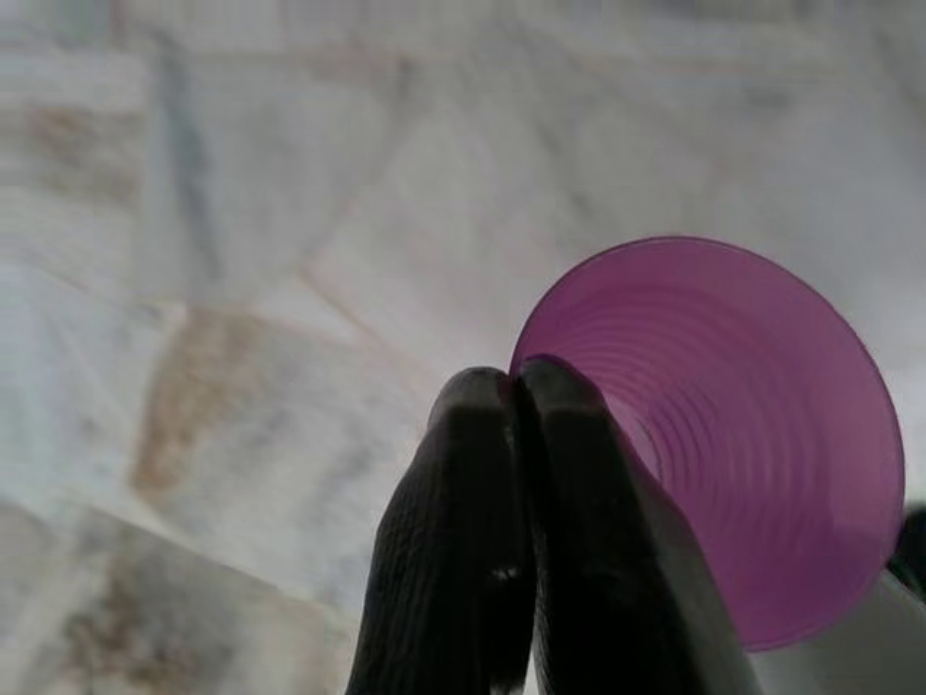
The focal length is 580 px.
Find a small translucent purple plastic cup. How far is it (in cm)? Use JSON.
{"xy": [738, 435], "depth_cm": 14.9}
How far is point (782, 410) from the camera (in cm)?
14.0
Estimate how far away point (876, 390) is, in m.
0.125
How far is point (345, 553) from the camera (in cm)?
71.4
